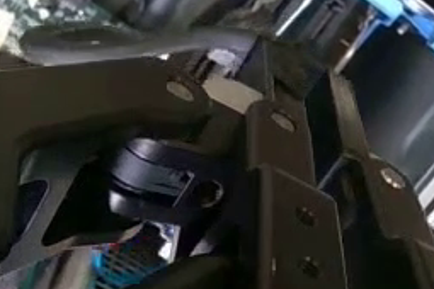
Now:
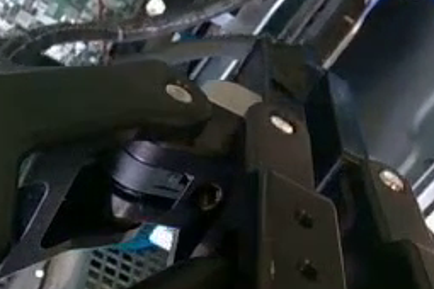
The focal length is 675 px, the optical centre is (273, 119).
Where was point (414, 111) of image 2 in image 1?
[402, 140]
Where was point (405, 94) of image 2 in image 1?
[392, 127]
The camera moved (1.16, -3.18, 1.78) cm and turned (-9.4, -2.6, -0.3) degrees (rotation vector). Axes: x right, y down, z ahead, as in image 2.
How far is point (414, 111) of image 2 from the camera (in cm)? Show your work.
Same point in image 1: (402, 140)
Lens distortion: small
With the camera's turn undone = (402, 140) rotated by (9.4, 2.6, 0.3) degrees = (436, 29)
Disparity in y = 29 - 111 = -82 px
Pixels from centre = 29 - 119 = -90 px
Depth = (focal length * move down - pixels from centre * move ahead) / disparity = (675 * (-3.18) - (-90) * 1.78) / (-82) = (-2146.5 - (-160.2)) / (-82) = -1986.3 / (-82) = 24.2 cm
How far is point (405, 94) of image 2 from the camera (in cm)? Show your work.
Same point in image 1: (392, 127)
Lens distortion: small
With the camera's turn undone = (392, 127) rotated by (9.4, 2.6, 0.3) degrees = (426, 16)
Disparity in y = 16 - 94 = -78 px
Pixels from centre = 16 - 119 = -103 px
Depth = (focal length * move down - pixels from centre * move ahead) / disparity = (675 * (-3.18) - (-103) * 1.78) / (-78) = (-2146.5 - (-183.34)) / (-78) = -1963.16 / (-78) = 25.2 cm
